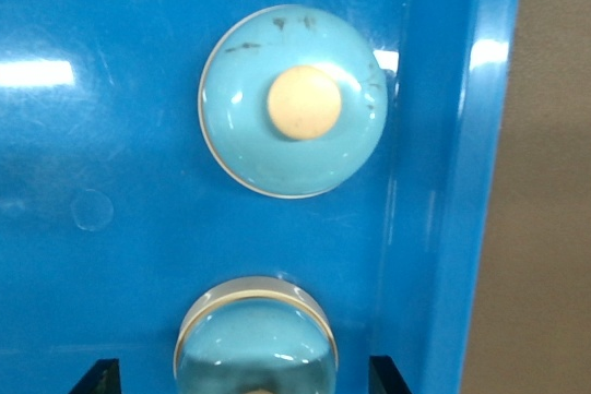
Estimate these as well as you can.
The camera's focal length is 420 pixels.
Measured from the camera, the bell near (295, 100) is 114mm away.
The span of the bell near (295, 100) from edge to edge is 57mm.
